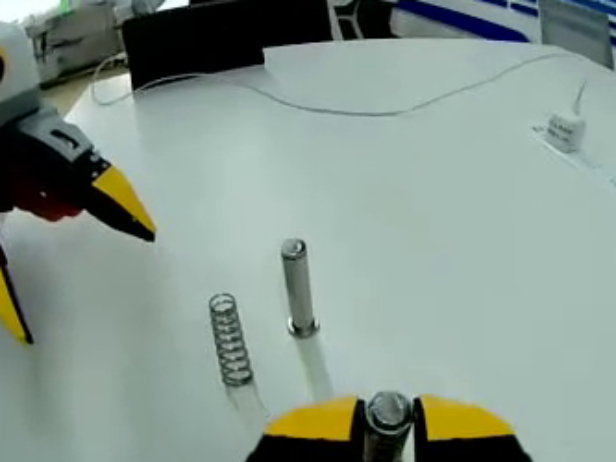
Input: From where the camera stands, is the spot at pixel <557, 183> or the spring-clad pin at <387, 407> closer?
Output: Going with the spring-clad pin at <387, 407>.
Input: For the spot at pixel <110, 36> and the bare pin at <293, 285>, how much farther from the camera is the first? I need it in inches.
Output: Close to 140.2 in.
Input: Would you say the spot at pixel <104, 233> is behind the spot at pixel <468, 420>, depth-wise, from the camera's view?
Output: yes
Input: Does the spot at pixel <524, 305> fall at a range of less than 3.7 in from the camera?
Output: no
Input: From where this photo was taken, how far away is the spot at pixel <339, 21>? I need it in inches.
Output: That's 82.9 in.
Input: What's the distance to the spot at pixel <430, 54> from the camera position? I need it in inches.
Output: 25.8 in, roughly.
